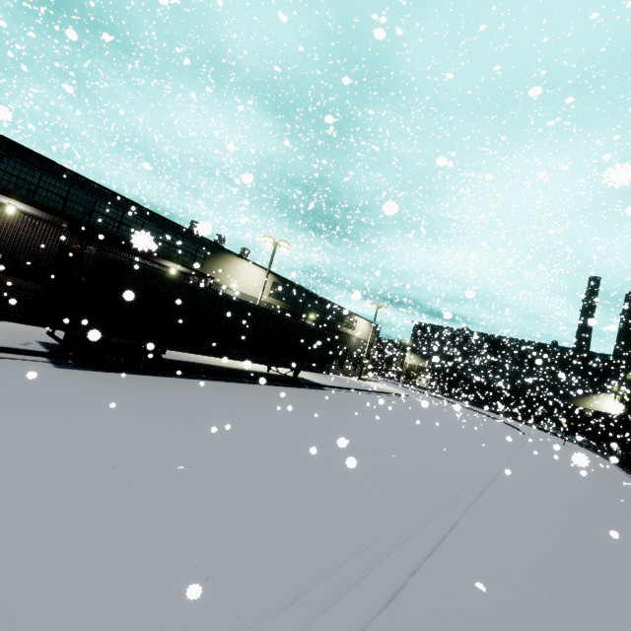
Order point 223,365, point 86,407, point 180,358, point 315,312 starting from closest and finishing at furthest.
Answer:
1. point 86,407
2. point 180,358
3. point 223,365
4. point 315,312

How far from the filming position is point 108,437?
602 centimetres

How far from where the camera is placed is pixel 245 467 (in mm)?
6332

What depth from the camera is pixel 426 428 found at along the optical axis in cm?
1753

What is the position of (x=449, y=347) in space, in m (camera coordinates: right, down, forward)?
(31.97, 7.67, 75.50)

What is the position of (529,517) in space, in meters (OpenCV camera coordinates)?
(4.94, 4.64, 7.27)

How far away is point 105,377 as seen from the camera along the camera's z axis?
10.1m

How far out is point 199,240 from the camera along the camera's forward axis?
2261 cm

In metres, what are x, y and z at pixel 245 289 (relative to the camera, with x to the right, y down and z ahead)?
(-5.83, -2.19, 26.45)

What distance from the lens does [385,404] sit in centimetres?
2316

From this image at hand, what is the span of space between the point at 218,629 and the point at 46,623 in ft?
4.49

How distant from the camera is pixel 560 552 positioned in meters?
5.84

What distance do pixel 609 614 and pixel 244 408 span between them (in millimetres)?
9282

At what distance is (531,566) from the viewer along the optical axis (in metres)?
5.04

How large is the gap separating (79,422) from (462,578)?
7.14 meters

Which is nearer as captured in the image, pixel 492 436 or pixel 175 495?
pixel 175 495

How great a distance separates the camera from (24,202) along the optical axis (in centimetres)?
1390

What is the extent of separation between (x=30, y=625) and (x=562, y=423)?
3668 centimetres

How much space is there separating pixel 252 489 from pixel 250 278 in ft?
73.6

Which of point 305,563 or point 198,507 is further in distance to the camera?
point 198,507

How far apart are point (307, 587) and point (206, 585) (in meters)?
1.15

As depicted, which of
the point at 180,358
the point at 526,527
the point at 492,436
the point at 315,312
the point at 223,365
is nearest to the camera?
the point at 526,527

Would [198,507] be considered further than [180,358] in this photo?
No
